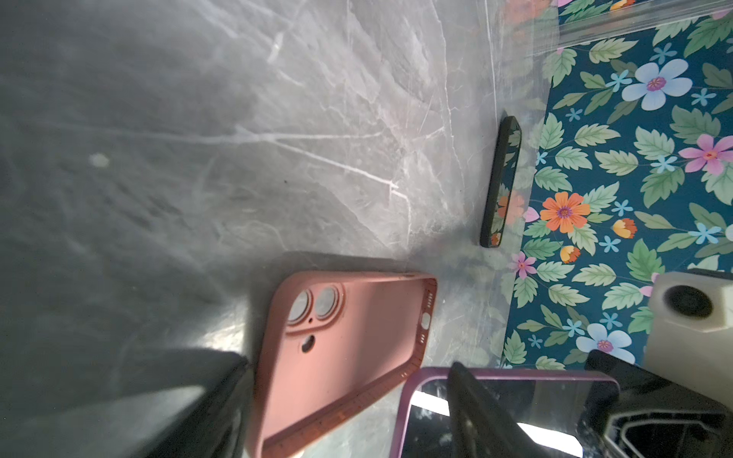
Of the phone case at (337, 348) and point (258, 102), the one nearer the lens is point (258, 102).
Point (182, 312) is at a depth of 7.7 cm.
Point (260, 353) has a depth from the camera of 10.0 cm.
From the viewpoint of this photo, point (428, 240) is 20.3 cm away.
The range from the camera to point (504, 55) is 28.1 cm.
